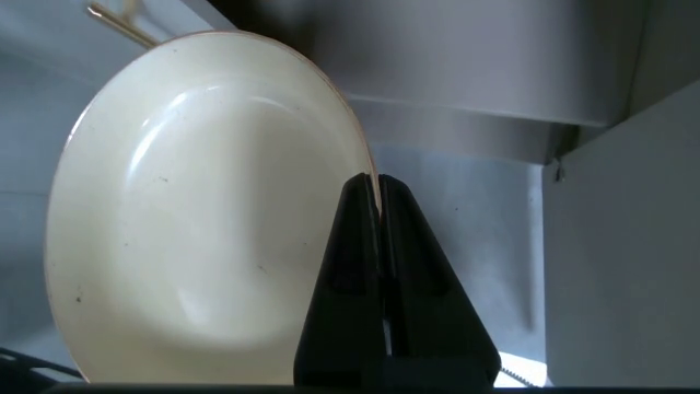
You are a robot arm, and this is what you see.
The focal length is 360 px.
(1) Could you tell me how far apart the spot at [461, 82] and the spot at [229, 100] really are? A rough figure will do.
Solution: Going straight from the spot at [461, 82] to the spot at [229, 100] covers 0.38 m.
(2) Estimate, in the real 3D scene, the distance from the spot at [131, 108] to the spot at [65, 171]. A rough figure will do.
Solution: A string stretched from the spot at [131, 108] to the spot at [65, 171] would measure 0.04 m.
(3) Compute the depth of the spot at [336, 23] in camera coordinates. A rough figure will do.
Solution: Relative to the camera, the spot at [336, 23] sits at a depth of 0.51 m.
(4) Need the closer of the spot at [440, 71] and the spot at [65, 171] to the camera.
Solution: Comparing how far the spot at [440, 71] and the spot at [65, 171] are from the camera, the nearer is the spot at [65, 171].
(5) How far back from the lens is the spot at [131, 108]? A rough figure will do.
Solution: The camera is separated from the spot at [131, 108] by 0.16 m.
